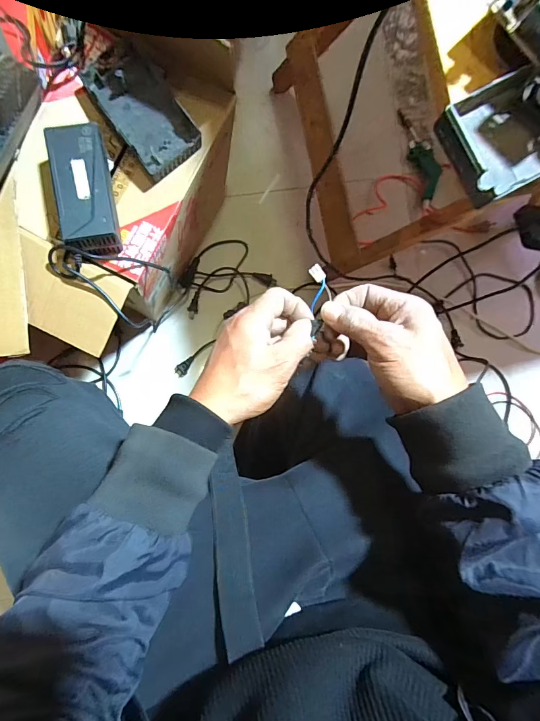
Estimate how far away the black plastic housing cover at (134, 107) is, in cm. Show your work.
Edge pixels: (102, 54), (182, 164)
Real size: about 19.0 cm
Size in pixels = sqrt((182 - 102)^2 + (164 - 54)^2) = 136 px
Focal length: about 370 px
Depth = focal length * real size / size in pixels = 370 * 19.0 / 136 = 51.7 cm
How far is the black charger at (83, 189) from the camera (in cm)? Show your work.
Edge pixels: (75, 124), (95, 256)
Real size: about 17.9 cm
Size in pixels = sqrt((95 - 75)^2 + (256 - 124)^2) = 134 px
Depth = focal length * real size / size in pixels = 370 * 17.9 / 134 = 49.4 cm
